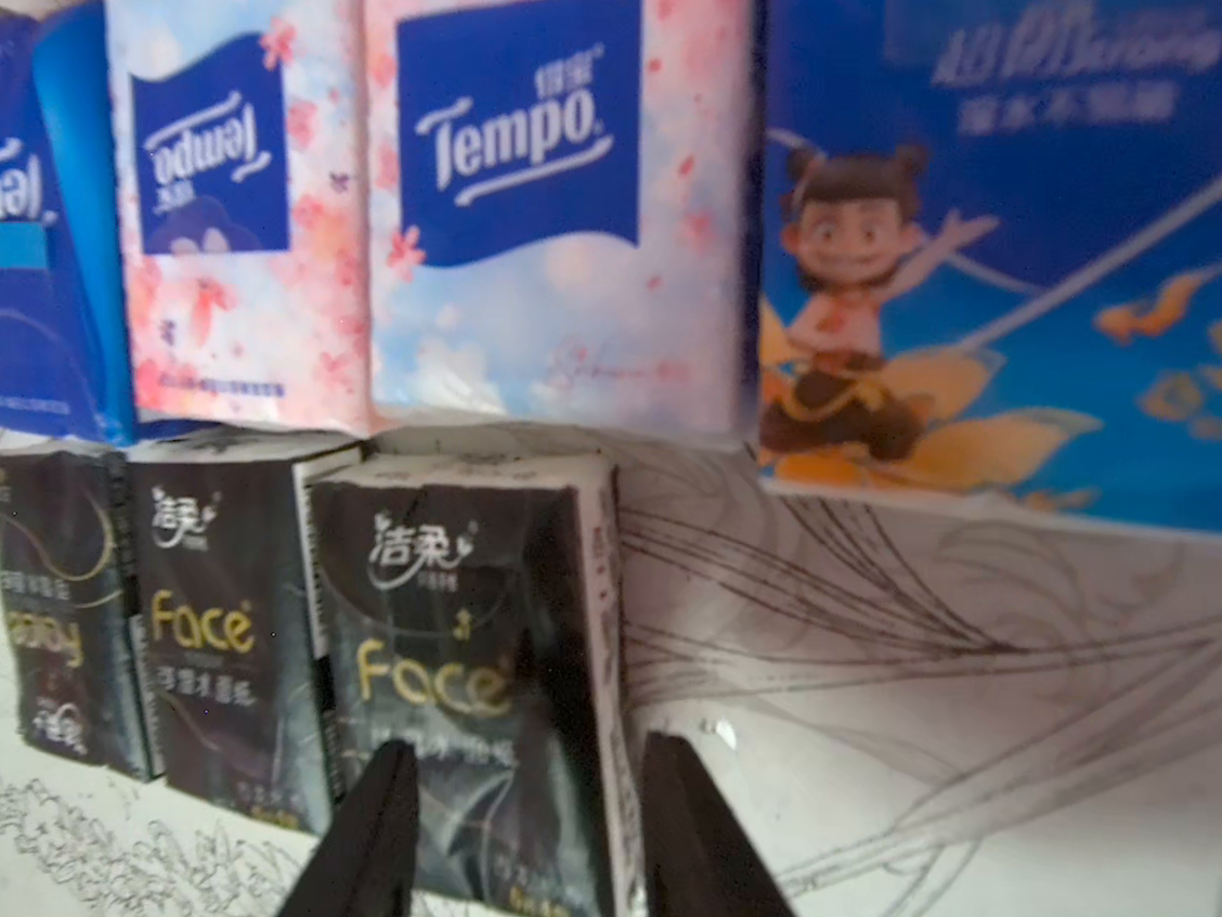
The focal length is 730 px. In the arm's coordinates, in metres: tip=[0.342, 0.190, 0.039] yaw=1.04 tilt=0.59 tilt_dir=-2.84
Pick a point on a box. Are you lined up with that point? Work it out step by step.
Box: pixel (465, 553)
Going straight down, the gripper lands at: (559, 751)
Error right in the image ≈ -0.015 m
Error up in the image ≈ 0.025 m
Image right, in the arm's axes = (cos(yaw), sin(yaw)) = (cos(1.04), sin(1.04)) = (0.506, 0.862)
Image up, in the arm's axes = (-sin(yaw), cos(yaw)) = (-0.862, 0.506)
Move = error right × image right + error up × image up = -0.015 × (0.506, 0.862) + 0.025 × (-0.862, 0.506) = (-0.029, 0.000) m
Goal = tip + move = (0.342, 0.190) + (-0.029, 0.000) = (0.313, 0.190) m
Distance to move = √((-0.029)² + 0.000²) = 0.029 m
Lined up (within 0.02 m)? 0.029 ≥ 0.02, so no
